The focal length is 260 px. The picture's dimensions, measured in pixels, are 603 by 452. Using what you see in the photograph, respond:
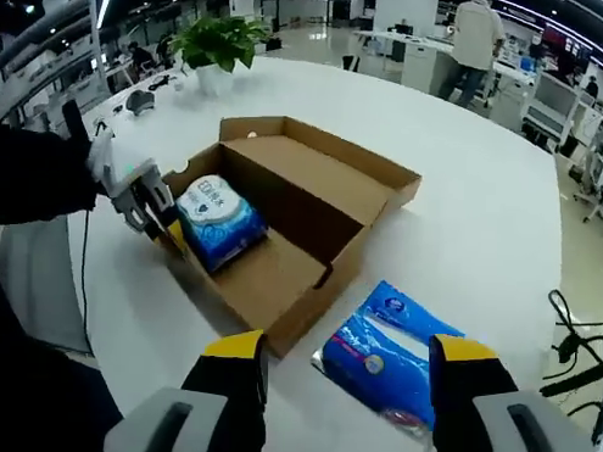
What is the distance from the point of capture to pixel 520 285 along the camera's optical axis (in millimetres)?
280

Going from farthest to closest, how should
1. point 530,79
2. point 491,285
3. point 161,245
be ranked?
point 530,79, point 161,245, point 491,285

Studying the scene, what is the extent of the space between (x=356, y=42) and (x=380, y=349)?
586.8 centimetres

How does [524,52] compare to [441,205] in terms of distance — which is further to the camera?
[524,52]

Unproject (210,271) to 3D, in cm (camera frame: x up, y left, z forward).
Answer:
(-6.0, 12.4, 32.8)

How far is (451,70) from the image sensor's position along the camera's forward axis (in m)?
1.96

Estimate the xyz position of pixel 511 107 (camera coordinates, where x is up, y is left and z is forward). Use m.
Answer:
(1.280, -2.155, 1.823)

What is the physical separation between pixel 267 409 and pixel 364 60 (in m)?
5.07

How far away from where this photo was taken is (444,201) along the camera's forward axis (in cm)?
40.8

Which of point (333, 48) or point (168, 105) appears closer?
point (168, 105)

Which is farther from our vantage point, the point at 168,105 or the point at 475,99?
the point at 475,99

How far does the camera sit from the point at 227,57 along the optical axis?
71.9cm

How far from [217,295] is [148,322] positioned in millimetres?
116

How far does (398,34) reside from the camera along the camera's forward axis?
2.81 m

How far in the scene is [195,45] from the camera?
2.175 ft

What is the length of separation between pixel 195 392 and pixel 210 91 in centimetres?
99.2

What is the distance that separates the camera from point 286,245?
0.36 meters

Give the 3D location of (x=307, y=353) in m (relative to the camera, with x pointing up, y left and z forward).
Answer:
(-0.142, -0.003, 0.262)

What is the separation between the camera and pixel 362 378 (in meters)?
0.20

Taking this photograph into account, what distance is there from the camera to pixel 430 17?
141.37 inches

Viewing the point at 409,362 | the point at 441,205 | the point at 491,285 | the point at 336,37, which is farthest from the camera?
the point at 336,37

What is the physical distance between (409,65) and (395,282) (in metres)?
3.19

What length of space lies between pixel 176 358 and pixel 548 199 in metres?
0.80
